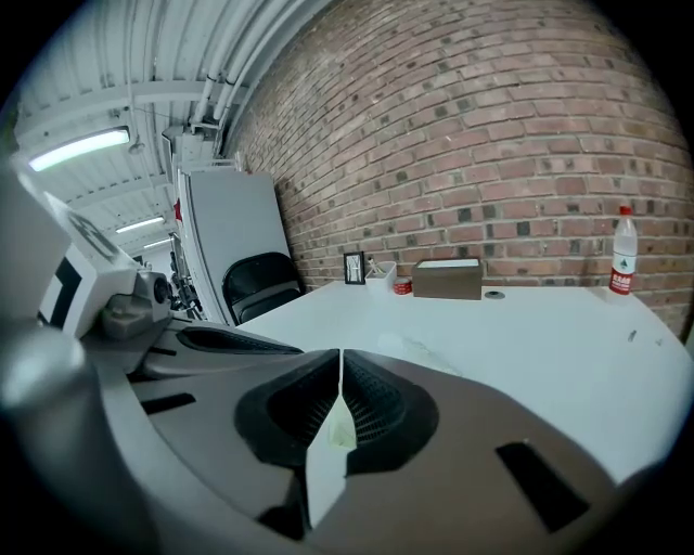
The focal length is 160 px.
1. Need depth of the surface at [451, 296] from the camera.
16.3in
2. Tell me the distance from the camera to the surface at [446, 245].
19.5in
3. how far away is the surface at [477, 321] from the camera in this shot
11.7in
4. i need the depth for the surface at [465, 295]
15.2in
